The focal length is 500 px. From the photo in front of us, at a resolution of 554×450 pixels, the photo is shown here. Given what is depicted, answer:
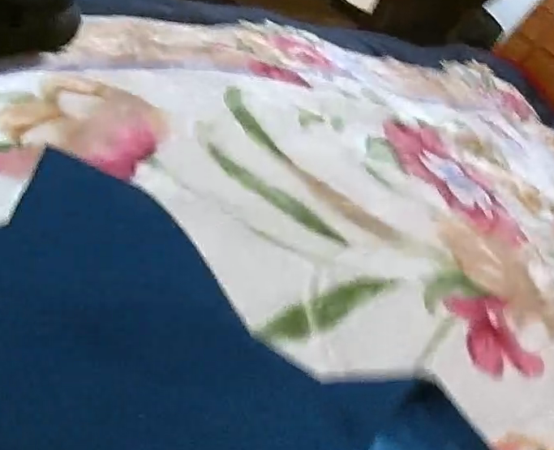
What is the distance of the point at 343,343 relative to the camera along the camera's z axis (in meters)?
0.267

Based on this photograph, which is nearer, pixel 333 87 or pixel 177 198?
pixel 177 198

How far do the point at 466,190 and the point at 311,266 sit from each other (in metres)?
0.326

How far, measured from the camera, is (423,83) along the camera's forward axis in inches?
36.32

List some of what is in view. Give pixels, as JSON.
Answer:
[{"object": "navy garment", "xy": [51, 367]}]

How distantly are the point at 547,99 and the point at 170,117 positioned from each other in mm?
1475

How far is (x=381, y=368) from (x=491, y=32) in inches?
66.12

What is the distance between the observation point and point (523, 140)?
41.30 inches

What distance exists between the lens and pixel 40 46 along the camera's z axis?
0.376 meters

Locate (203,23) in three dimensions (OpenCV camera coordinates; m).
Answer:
(-0.095, -0.271, 0.621)

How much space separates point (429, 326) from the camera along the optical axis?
319 millimetres

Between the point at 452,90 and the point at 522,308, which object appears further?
the point at 452,90

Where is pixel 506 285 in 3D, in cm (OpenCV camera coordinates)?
(20.9, 4.7, 42.3)

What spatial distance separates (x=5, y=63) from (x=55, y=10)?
5.8cm

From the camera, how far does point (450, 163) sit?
23.39 inches

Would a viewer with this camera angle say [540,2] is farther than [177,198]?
Yes

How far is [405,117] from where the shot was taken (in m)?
0.641

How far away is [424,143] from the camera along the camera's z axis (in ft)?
1.964
